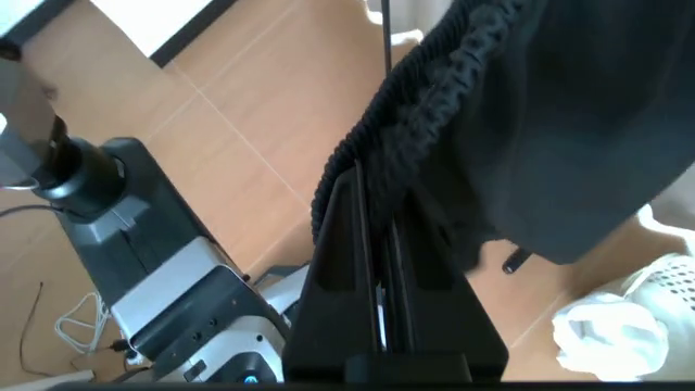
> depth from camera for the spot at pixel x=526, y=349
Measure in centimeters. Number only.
113.9
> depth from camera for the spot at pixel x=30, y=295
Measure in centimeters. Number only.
156.0
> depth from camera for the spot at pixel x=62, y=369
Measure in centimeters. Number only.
145.1
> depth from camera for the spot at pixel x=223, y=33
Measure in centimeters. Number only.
173.9
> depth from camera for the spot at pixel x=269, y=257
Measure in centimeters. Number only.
136.4
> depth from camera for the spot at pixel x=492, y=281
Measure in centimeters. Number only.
121.4
